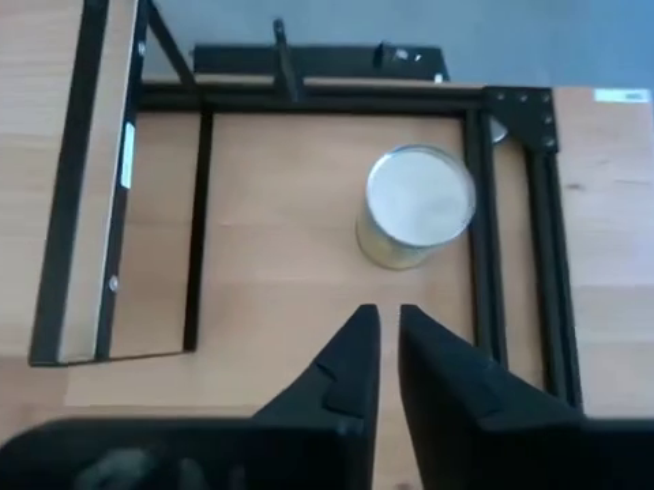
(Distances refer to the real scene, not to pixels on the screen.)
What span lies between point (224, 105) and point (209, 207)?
91 millimetres

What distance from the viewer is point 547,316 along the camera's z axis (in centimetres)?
33.8

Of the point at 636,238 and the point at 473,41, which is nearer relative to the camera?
the point at 636,238

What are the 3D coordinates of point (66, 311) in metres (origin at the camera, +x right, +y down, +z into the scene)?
(-0.121, 0.031, 0.209)

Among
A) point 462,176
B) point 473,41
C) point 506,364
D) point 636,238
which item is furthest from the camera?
point 473,41

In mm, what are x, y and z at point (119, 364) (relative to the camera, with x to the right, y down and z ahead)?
(-162, 94, 352)

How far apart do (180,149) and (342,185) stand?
0.474 feet

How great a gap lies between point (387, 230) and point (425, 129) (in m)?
0.154

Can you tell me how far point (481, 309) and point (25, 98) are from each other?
34.9 cm

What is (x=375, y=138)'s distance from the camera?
38.4cm

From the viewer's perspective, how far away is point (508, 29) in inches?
44.40

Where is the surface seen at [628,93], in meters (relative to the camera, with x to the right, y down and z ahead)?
(0.280, -0.141, 0.388)

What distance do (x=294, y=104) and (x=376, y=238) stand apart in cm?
15.4

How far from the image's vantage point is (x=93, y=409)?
34.5cm

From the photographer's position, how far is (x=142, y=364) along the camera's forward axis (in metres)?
0.351

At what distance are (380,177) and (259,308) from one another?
0.151 meters

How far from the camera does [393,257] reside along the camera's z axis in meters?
0.318

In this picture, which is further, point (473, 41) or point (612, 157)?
point (473, 41)

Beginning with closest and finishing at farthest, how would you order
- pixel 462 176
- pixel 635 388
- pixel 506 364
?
1. pixel 506 364
2. pixel 462 176
3. pixel 635 388

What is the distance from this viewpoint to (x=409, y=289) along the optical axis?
35.8cm

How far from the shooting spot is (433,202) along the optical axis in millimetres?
277

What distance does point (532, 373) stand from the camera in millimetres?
335

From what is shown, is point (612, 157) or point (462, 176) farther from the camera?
point (612, 157)
